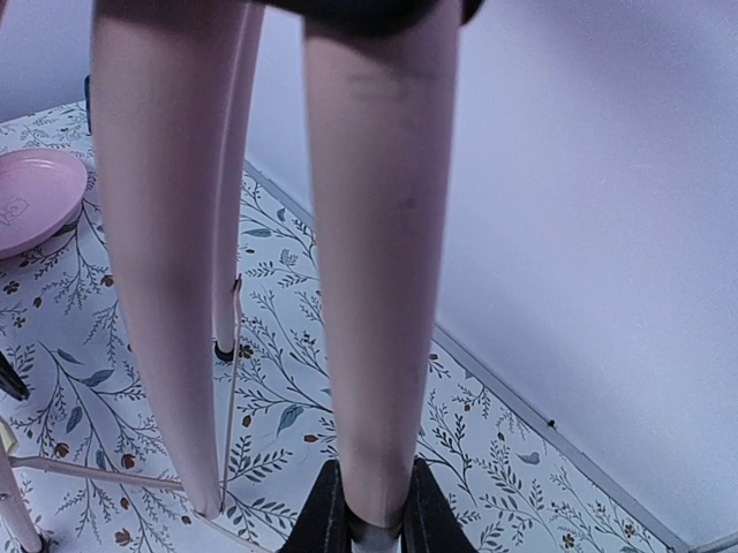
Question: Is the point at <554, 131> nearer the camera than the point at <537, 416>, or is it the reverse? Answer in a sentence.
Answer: From the camera's viewpoint, the closer of the point at <554, 131> and the point at <537, 416> is the point at <554, 131>.

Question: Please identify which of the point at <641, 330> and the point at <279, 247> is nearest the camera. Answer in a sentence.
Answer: Of the point at <641, 330> and the point at <279, 247>, the camera is closer to the point at <641, 330>.

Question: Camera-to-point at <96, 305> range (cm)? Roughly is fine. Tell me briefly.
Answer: The point at <96, 305> is at a depth of 29 centimeters.

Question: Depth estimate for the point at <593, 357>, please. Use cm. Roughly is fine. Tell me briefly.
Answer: The camera depth at the point at <593, 357> is 32 centimeters.

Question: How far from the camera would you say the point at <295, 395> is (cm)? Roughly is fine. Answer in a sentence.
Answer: The point at <295, 395> has a depth from the camera of 30 centimeters.

